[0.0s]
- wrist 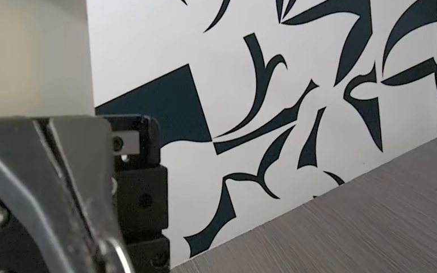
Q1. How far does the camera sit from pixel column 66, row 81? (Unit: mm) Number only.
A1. 144

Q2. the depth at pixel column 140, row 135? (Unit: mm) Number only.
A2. 163

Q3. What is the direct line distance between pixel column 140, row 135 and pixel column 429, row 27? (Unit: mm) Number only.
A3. 771

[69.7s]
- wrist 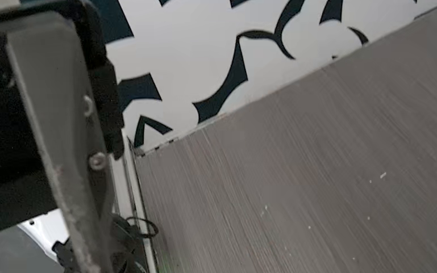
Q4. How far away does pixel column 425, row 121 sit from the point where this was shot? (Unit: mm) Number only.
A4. 583

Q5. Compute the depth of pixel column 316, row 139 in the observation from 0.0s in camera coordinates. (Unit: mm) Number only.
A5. 780

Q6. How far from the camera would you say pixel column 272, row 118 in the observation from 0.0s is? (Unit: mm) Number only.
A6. 740

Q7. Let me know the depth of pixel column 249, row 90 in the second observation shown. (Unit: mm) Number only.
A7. 789

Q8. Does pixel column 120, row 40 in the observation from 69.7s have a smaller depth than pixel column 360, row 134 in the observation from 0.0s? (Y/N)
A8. Y

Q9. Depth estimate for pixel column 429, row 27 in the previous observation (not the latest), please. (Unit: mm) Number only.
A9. 790

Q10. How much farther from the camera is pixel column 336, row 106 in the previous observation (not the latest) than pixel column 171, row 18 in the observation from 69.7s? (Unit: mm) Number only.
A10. 114

